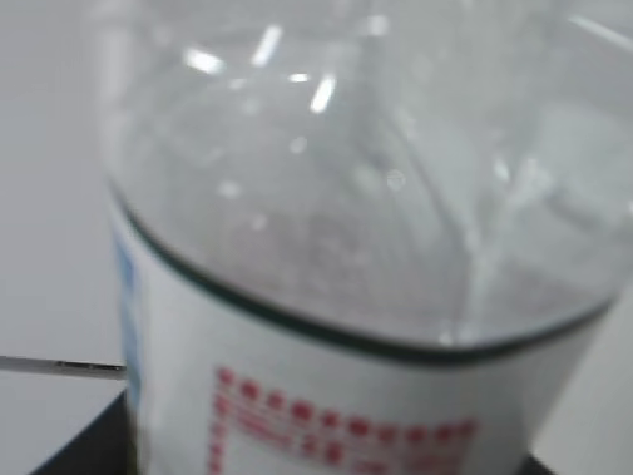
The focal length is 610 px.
[INFO] the point at (48, 370) distance to camera (m): 0.321
[INFO] the point at (617, 429) depth from viewpoint (m): 0.297
[INFO] viewer distance to the point at (102, 441) (m): 0.088
[INFO] camera-to-point at (565, 464) distance (m): 0.339
[INFO] distance from camera to the point at (621, 357) (m): 0.299
[INFO] camera depth of the point at (10, 445) (m): 0.317
[INFO] measured distance the point at (10, 445) to the point at (565, 464) (m): 0.293
